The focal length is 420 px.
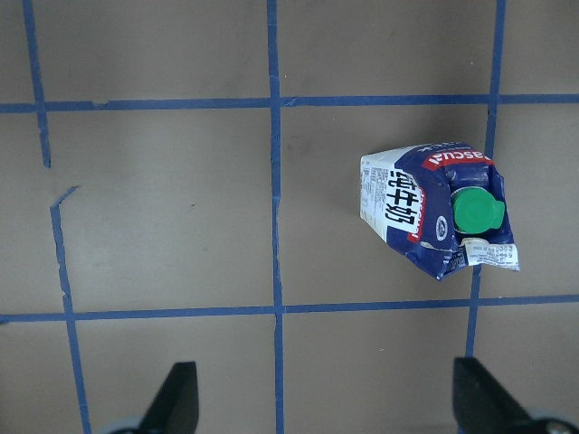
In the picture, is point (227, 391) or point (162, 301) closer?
point (162, 301)

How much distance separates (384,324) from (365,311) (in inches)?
1.20

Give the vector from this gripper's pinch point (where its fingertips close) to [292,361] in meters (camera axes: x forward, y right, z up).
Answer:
(0.358, -0.010, -0.120)

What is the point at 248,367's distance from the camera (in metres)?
0.518

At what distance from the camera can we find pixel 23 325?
19.39 inches

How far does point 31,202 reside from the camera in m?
0.460

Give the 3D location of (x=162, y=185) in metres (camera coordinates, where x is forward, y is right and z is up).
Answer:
(0.461, -0.141, 0.034)

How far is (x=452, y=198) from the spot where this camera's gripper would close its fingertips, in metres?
0.180

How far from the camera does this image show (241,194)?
1.532 feet

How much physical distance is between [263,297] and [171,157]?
0.190 meters

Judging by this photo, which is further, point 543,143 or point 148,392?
point 148,392

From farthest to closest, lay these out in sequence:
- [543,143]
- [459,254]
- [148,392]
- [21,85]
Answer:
[148,392]
[543,143]
[21,85]
[459,254]

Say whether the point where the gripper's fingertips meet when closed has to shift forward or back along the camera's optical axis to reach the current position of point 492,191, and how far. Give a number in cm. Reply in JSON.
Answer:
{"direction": "forward", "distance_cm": 13.4}

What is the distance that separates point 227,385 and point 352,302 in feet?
0.614

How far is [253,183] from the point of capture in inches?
18.31

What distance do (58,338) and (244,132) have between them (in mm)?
330

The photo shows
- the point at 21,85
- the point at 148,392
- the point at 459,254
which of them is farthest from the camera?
the point at 148,392

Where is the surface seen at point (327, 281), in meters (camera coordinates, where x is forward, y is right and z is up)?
(0.496, 0.042, -0.076)

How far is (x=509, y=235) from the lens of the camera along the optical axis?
28.4 centimetres

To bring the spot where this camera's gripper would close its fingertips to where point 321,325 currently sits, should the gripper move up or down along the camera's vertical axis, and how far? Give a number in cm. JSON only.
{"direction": "down", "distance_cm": 7.4}

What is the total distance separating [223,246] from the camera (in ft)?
1.575

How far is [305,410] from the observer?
53.6 centimetres

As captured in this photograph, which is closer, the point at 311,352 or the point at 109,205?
the point at 109,205

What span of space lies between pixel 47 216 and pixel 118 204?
0.079 metres

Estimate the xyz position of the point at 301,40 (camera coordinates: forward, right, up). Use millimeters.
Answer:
(432, 11, 182)

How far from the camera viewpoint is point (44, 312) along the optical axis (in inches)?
19.27

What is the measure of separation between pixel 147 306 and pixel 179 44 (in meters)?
0.293
